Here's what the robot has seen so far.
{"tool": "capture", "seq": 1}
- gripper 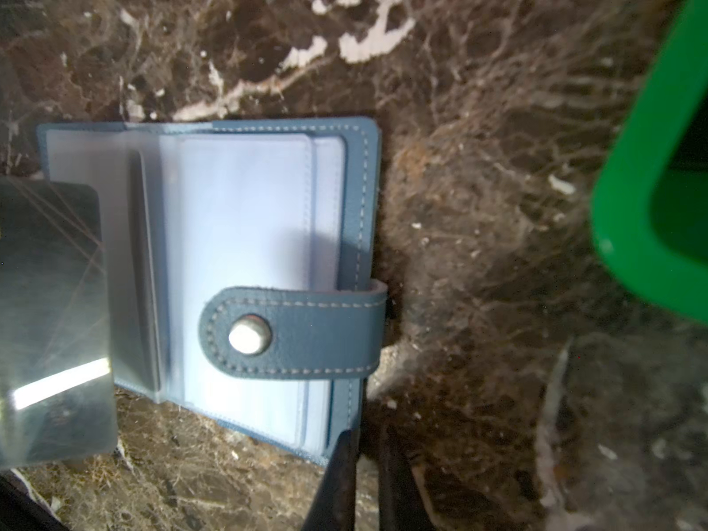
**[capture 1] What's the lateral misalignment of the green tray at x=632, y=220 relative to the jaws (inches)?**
1.2 inches to the right

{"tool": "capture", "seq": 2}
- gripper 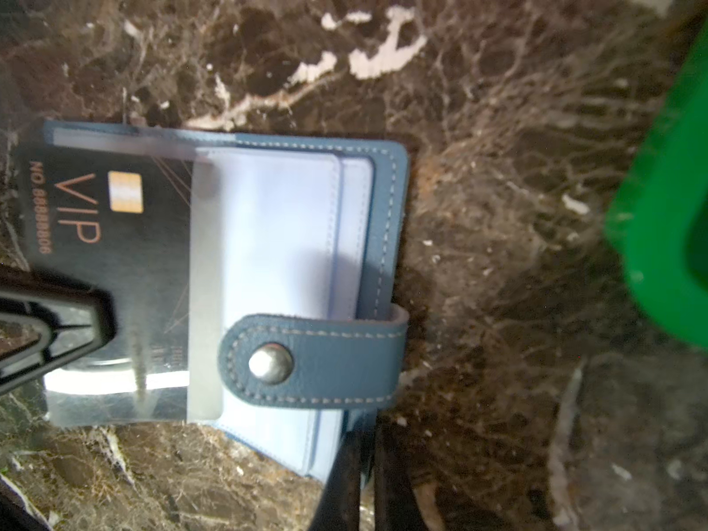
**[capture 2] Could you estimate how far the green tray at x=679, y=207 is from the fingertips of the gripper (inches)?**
3.6 inches

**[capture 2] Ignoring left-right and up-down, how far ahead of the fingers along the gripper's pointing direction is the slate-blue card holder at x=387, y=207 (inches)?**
0.7 inches

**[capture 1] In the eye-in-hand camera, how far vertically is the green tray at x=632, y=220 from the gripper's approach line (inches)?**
3.0 inches up

